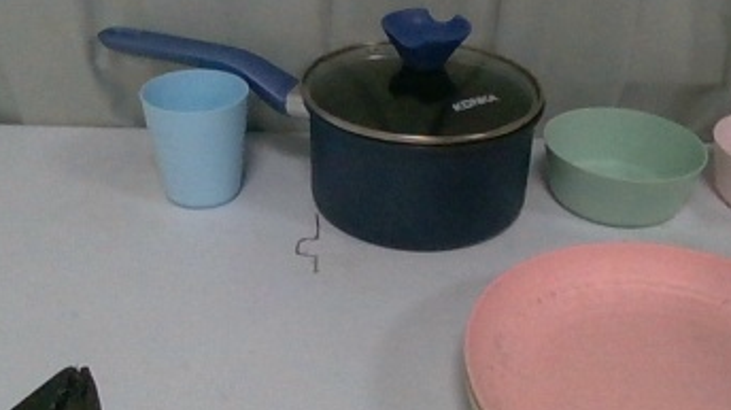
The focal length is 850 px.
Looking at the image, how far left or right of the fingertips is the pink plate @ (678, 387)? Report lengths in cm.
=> 16.9 to the right
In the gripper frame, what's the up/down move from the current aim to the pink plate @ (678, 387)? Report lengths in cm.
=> 24.8 down
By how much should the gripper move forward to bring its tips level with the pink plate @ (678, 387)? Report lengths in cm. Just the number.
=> 26.6
